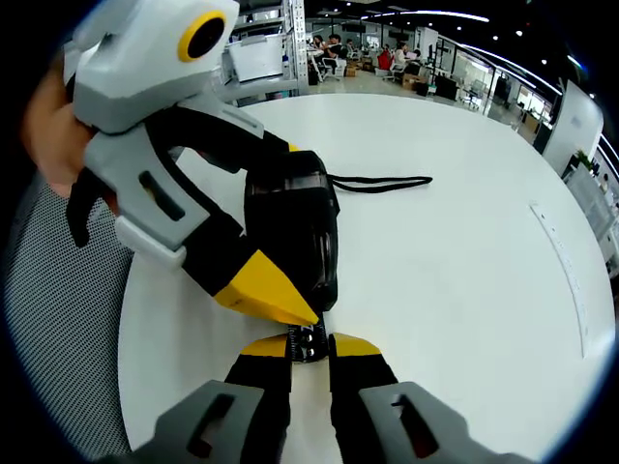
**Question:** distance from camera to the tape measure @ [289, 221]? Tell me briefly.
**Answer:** It's about 3.4 inches away.

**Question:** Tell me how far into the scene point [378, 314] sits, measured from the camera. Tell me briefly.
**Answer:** About 5.1 inches.

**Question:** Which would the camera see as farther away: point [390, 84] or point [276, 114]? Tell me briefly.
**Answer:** Farther: point [390, 84]

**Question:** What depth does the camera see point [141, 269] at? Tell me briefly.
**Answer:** Somewhere near 6.2 inches.

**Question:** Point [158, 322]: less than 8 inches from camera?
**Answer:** yes

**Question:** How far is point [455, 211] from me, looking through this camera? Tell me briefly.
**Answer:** Its depth is about 7.2 inches.

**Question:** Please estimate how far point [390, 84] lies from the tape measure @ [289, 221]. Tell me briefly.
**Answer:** Estimated: 184.1 inches.

